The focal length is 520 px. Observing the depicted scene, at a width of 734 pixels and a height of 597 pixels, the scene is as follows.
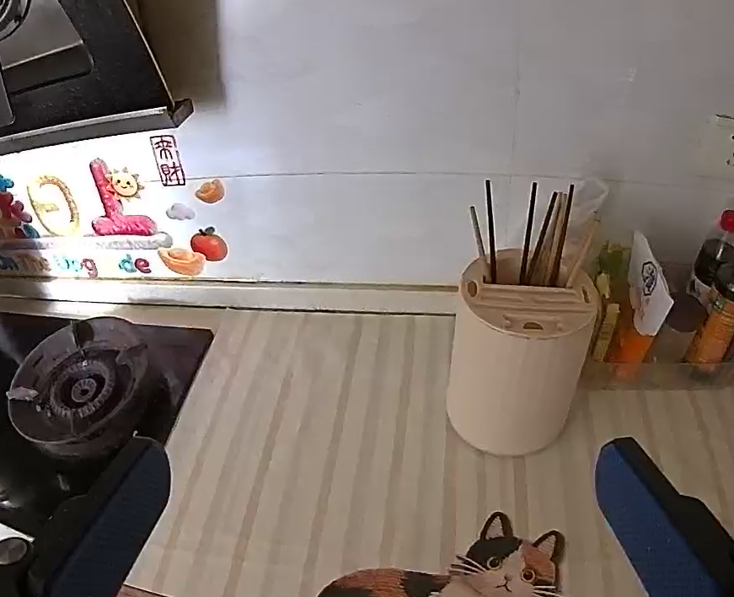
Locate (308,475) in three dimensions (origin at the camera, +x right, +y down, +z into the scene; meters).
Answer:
(-0.066, 0.201, 0.564)

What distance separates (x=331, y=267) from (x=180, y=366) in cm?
25.7

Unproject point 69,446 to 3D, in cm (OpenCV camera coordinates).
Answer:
(-37.4, 18.9, 55.5)

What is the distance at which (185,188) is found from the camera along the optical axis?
0.67m

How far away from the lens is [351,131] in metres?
0.59

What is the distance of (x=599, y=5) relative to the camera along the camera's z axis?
0.44 metres

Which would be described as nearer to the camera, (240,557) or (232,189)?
(240,557)

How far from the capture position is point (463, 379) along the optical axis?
0.51 meters

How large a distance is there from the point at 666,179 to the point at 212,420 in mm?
652

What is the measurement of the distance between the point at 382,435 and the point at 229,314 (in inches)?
12.19

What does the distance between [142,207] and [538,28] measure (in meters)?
0.58

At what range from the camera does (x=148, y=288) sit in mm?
795

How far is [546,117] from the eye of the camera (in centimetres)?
53.7

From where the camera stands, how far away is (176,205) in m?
0.69

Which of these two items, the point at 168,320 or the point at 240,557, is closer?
the point at 240,557

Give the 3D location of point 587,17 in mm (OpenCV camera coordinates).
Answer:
(234, -296, 453)

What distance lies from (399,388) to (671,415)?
1.169 ft

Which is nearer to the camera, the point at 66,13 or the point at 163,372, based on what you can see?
the point at 66,13

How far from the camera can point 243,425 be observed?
2.026 feet

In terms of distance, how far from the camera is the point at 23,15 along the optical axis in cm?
47.1

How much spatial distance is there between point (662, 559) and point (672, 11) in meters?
0.57
